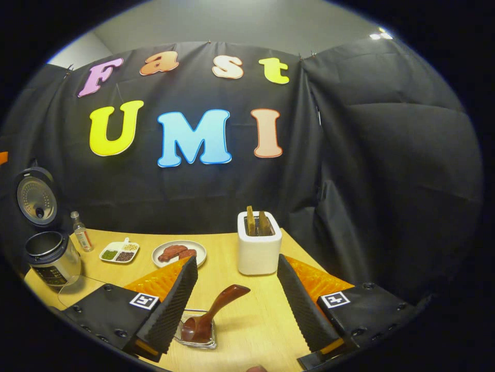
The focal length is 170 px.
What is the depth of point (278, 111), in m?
0.800
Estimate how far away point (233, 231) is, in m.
0.875
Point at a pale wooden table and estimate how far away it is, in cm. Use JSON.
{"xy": [235, 305], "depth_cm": 31.8}
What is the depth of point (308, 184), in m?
0.857
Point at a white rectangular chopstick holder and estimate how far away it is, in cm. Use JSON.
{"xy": [259, 250], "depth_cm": 40.4}
